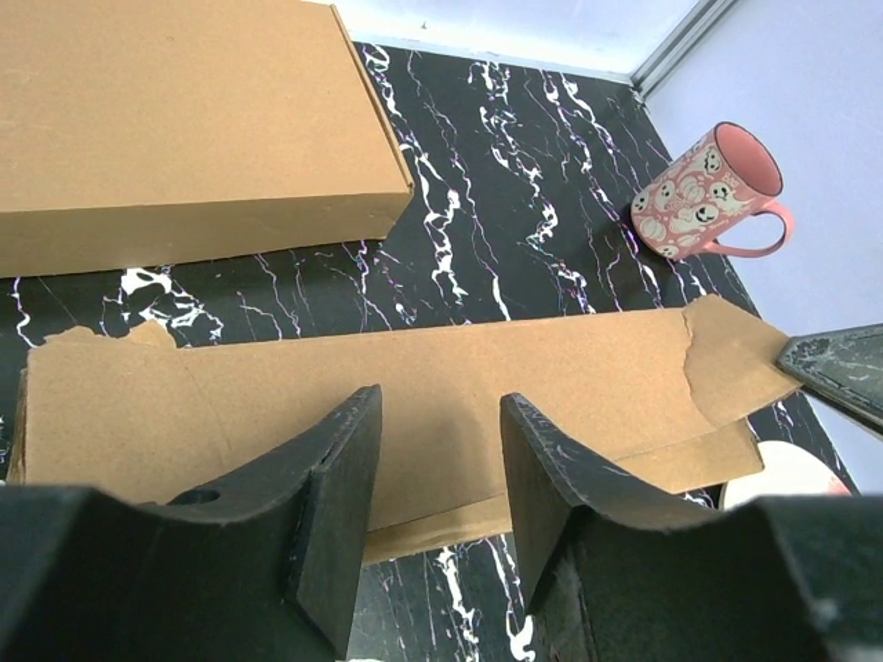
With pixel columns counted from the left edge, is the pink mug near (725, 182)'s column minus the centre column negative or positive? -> Positive
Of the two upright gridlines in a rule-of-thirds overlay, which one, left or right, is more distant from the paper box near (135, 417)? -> Right
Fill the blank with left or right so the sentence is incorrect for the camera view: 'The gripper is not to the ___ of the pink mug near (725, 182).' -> Left
